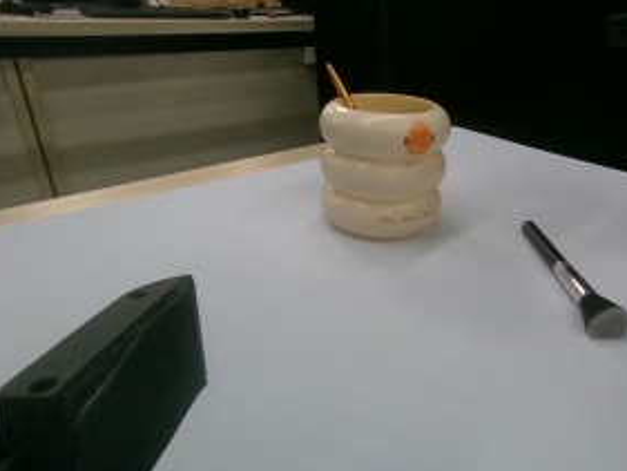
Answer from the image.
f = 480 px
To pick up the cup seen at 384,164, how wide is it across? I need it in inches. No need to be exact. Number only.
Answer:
4
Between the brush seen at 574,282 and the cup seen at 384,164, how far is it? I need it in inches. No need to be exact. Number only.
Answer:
6
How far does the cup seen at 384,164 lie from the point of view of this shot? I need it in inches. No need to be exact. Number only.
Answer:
14
